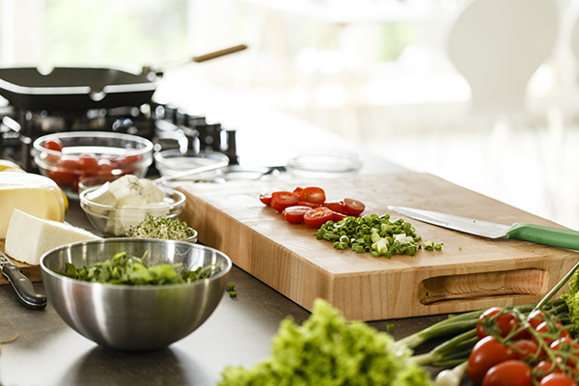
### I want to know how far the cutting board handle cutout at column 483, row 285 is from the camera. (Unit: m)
approx. 1.026 m

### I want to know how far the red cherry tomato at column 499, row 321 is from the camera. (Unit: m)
approx. 0.851 m

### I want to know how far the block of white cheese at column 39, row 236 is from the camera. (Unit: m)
approx. 1.017 m

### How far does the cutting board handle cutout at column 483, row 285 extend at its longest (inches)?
approx. 4.9 in

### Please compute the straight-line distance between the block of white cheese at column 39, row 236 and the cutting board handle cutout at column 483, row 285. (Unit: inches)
approx. 16.8 in

